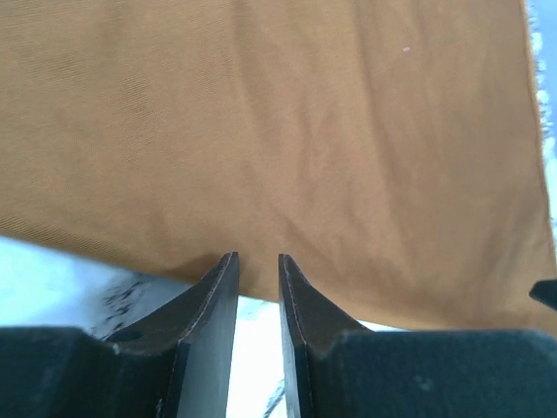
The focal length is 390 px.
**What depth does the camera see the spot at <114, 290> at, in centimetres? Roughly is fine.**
13cm.

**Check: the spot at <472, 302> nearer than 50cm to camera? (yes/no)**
Yes.

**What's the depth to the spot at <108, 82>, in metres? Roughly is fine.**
0.13m.

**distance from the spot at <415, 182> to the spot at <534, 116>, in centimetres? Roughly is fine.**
20cm.

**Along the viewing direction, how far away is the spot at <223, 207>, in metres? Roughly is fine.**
0.16m.

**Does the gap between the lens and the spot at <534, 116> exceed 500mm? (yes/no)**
No.

